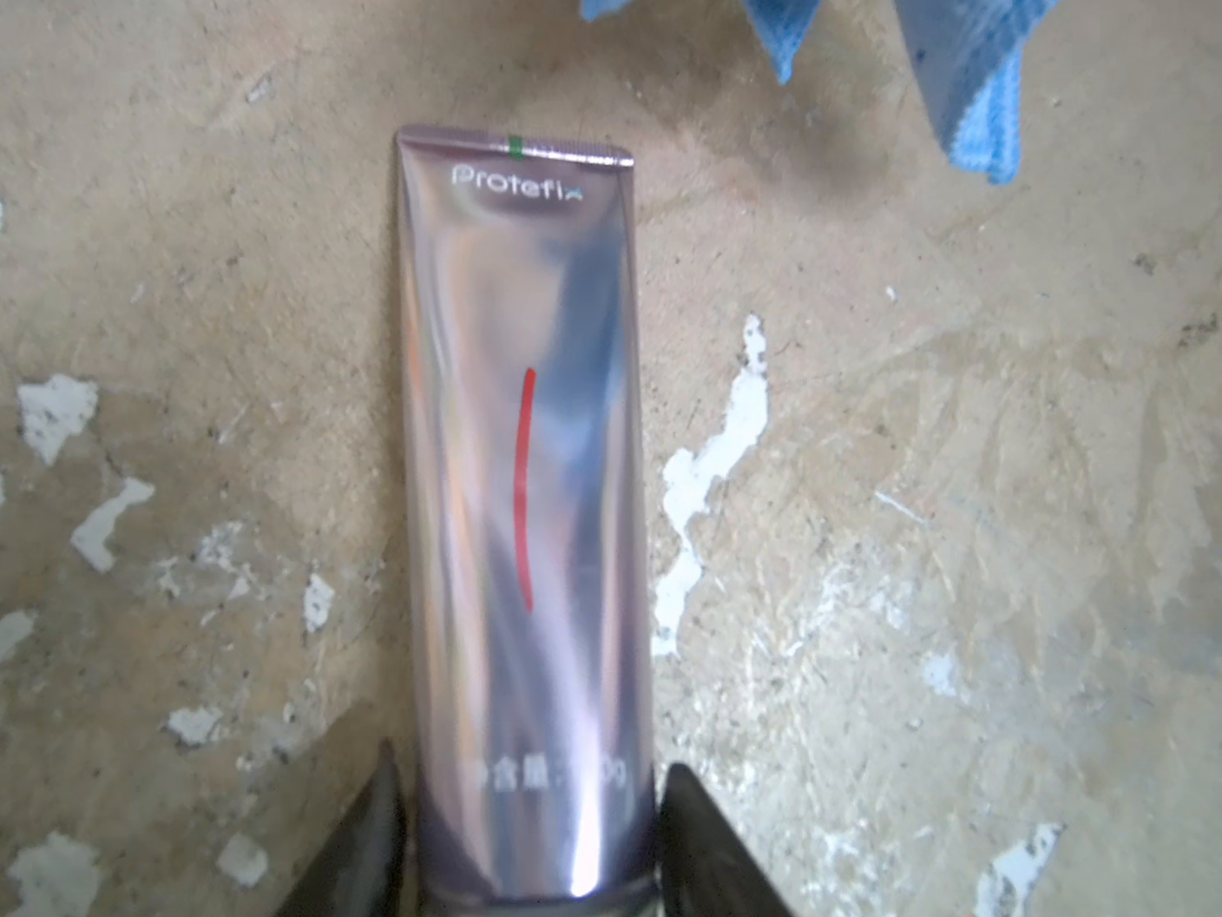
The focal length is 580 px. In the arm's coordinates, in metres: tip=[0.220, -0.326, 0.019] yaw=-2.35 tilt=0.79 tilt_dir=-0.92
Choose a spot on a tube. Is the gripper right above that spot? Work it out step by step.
Tube: at (518, 216)
Going straight down, the gripper lands at: (539, 801)
Error right in the picture ≈ -0.006 m
Error up in the picture ≈ 0.101 m
Picture right, in the arm's axes = (cos(yaw), sin(yaw)) = (cos(-2.35), sin(-2.35)) = (-0.703, -0.711)
Picture up, in the arm's axes = (-sin(yaw), cos(yaw)) = (0.711, -0.703)
Move = error right × picture right + error up × picture up = -0.006 × (-0.703, -0.711) + 0.101 × (0.711, -0.703) = (0.076, -0.067) m
New position = tip + move = (0.220, -0.326) + (0.076, -0.067) = (0.296, -0.393) m
Length of the move = √(0.076² + (-0.067)²) = 0.101 m
Lined up (within 0.02 m)? 0.101 ≥ 0.02, so no
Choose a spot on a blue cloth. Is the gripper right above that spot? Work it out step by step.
Blue cloth: at (969, 3)
Going straight down, the gripper lands at: (539, 801)
Error right in the picture ≈ 0.069 m
Error up in the picture ≈ 0.122 m
Picture right, in the arm's axes = (cos(yaw), sin(yaw)) = (cos(-2.35), sin(-2.35)) = (-0.703, -0.711)
Picture up, in the arm's axes = (-sin(yaw), cos(yaw)) = (0.711, -0.703)
Move = error right × picture right + error up × picture up = 0.069 × (-0.703, -0.711) + 0.122 × (0.711, -0.703) = (0.038, -0.135) m
New position = tip + move = (0.220, -0.326) + (0.038, -0.135) = (0.258, -0.461) m
Length of the move = √(0.038² + (-0.135)²) = 0.140 m
Lined up (within 0.02 m)? 0.140 ≥ 0.02, so no
